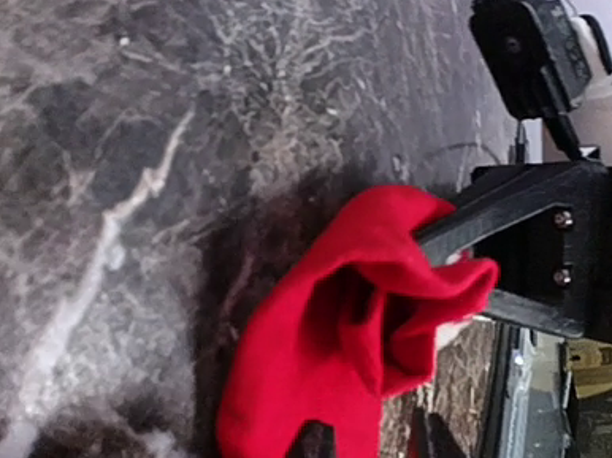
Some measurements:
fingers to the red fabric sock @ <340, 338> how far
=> approximately 4 cm
